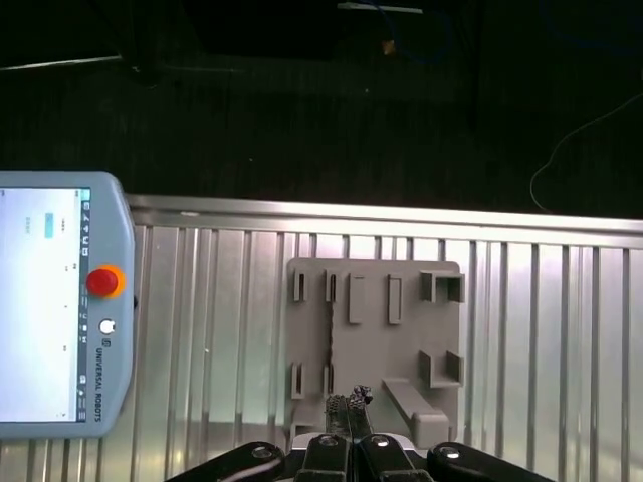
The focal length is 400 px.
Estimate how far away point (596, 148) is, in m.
1.38
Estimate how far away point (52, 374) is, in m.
0.44
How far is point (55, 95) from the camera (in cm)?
132.4
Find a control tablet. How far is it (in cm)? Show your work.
Pixel: (60, 312)
Edge pixels: (67, 171), (67, 437)
Span in pixels = 437 − 171 = 266 px
Actual span ≈ 29.3 cm
Distance from the camera = focal length × actual span / span in pixels = 400 × 29.3 / 266 = 44.1 cm
